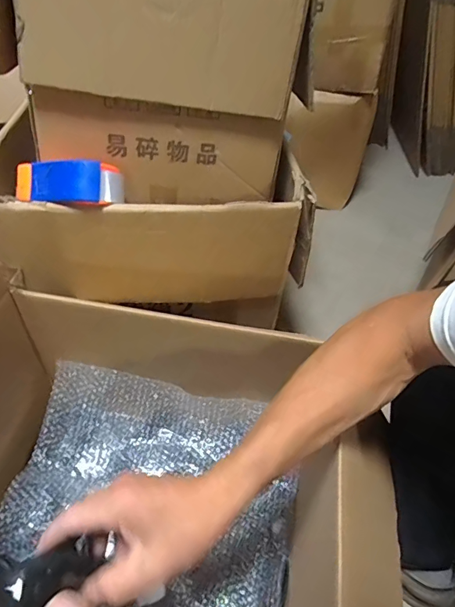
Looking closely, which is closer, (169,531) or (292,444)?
(169,531)

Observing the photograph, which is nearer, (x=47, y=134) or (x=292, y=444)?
(x=292, y=444)

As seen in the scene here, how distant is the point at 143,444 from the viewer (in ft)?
2.10

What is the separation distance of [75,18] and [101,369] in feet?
1.65

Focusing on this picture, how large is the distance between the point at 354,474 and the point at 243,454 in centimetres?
14.1

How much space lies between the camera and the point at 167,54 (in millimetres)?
633

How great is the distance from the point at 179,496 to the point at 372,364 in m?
0.21

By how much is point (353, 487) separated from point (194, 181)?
0.52 meters

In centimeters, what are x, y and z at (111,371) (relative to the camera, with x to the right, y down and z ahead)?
(-17.8, 10.4, 63.6)

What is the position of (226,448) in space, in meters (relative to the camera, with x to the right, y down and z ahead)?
(-0.001, 0.227, 0.652)

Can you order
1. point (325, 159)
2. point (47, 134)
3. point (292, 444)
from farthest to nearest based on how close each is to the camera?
point (325, 159) → point (47, 134) → point (292, 444)

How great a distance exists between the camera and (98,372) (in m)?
0.64

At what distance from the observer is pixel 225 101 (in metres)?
0.68

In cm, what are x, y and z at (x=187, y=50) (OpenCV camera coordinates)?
(-6.2, -39.2, 62.9)

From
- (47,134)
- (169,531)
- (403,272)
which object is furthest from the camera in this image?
(403,272)

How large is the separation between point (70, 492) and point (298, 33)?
0.74 metres

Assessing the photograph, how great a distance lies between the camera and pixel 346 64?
115.4 cm

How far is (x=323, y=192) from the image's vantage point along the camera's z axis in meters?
1.71

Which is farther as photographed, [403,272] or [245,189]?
[403,272]

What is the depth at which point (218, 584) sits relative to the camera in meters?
0.52

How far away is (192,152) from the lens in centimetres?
67.5

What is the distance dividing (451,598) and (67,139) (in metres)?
0.90

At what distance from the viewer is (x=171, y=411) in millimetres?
650
